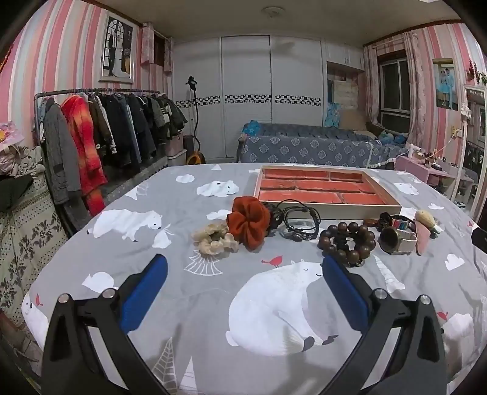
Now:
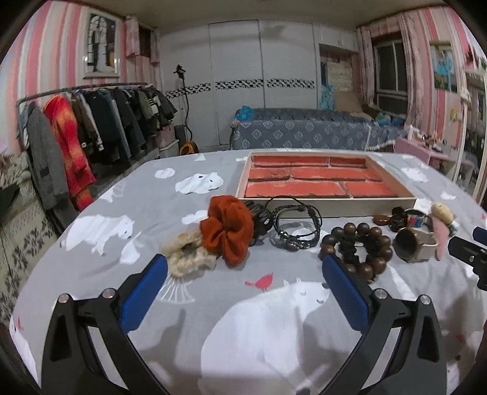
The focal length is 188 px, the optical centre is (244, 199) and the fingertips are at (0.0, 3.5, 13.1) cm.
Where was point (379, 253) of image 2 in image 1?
[365, 243]
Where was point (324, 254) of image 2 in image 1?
[322, 245]
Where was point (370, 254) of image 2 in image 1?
[357, 244]
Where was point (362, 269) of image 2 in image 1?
[351, 253]
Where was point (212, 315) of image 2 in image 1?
[236, 283]
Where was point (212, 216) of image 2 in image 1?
[236, 211]
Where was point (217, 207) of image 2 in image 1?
[241, 204]
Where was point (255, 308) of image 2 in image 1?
[270, 278]
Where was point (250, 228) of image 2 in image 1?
[267, 220]
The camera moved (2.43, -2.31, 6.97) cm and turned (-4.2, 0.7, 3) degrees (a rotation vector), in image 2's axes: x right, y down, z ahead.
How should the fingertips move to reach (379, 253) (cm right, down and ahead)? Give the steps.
Same point in image 1: (365, 243)
Lens distortion: too large to triangulate
Depth: about 16.6 cm
Right of the camera: about 15.4 cm
Down from the camera: about 6.2 cm
Offset = (right, down, depth) - fingertips = (15.4, 6.2, 16.6) - (0.0, 3.5, 13.1) = (15.4, 2.7, 3.5) cm
Would closing now pinch that exact spot? no
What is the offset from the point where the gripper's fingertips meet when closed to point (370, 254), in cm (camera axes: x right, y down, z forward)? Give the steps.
Same point in image 1: (357, 244)
Lens distortion: too large to triangulate
Depth: about 18.0 cm
Right of the camera: about 15.1 cm
Down from the camera: about 6.5 cm
Offset = (right, down, depth) - fingertips = (15.1, 6.5, 18.0) - (0.0, 3.5, 13.1) = (15.1, 3.0, 4.9) cm
Would closing now pinch that exact spot? no
